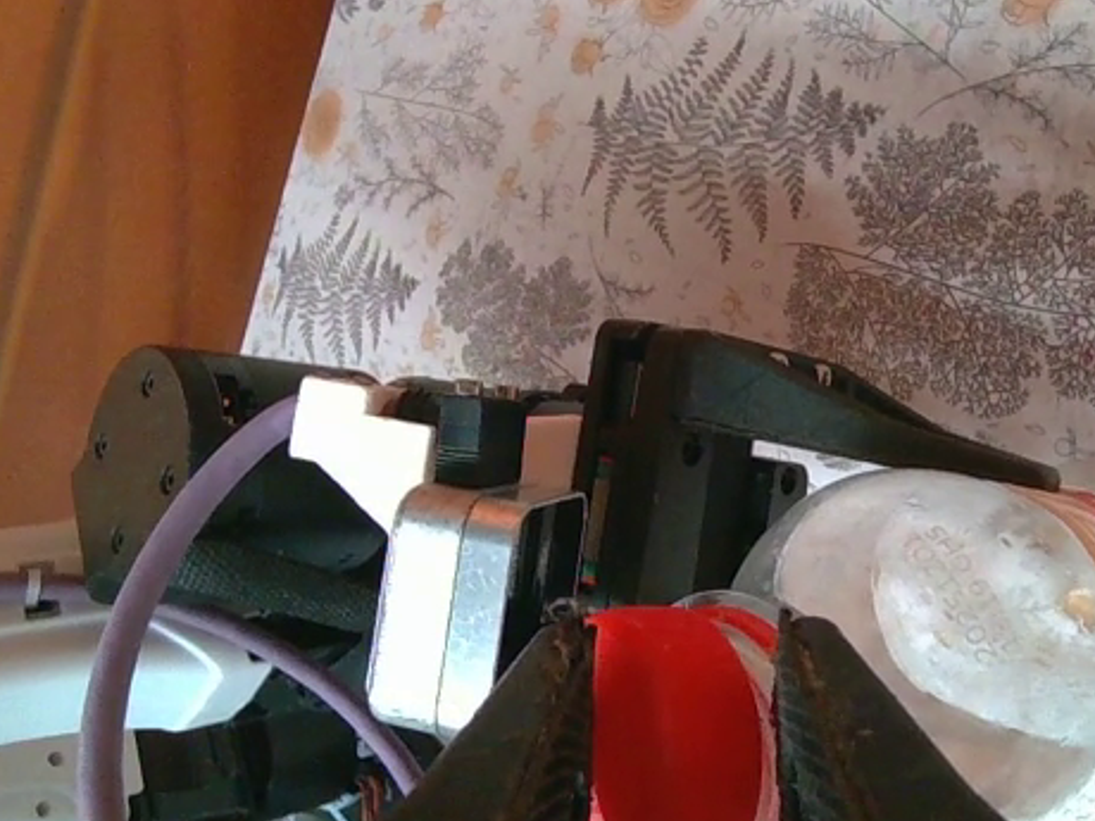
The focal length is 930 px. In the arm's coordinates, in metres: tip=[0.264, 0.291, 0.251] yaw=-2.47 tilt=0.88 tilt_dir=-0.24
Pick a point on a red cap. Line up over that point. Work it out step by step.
Red cap: pixel (677, 710)
Where the gripper would land: (720, 659)
Gap right in the image ≈ -0.003 m
Gap up in the image ≈ -0.005 m
Image right, in the arm's axes = (cos(yaw), sin(yaw)) = (cos(-2.47), sin(-2.47)) = (-0.783, -0.622)
Image up, in the arm's axes = (-sin(yaw), cos(yaw)) = (0.622, -0.783)
Move = gap right · image right + gap up · image up = -0.003 · (-0.783, -0.622) + (-0.005) · (0.622, -0.783) = (-0.001, 0.006) m
Goal = tip + move = (0.264, 0.291) + (-0.001, 0.006) = (0.263, 0.297) m
Distance to move = √((-0.001)² + 0.006²) = 0.006 m
Lined up before moving (within 0.02 m)? 0.006 < 0.02, so yes
